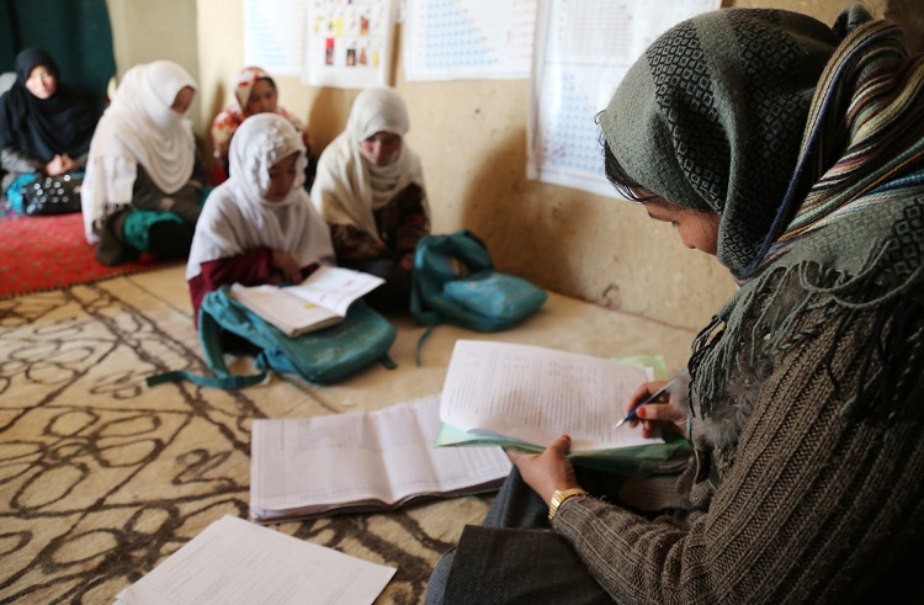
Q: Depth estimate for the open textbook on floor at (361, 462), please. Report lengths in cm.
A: 138.1 centimetres or so.
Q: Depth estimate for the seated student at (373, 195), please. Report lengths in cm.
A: 238.2 centimetres or so.
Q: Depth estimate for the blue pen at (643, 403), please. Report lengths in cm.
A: 118.1 centimetres or so.
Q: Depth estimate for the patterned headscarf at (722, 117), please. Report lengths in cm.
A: 83.9 centimetres or so.
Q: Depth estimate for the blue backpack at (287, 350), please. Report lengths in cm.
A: 171.9 centimetres or so.
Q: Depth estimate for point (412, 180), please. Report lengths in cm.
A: 242.2 centimetres or so.
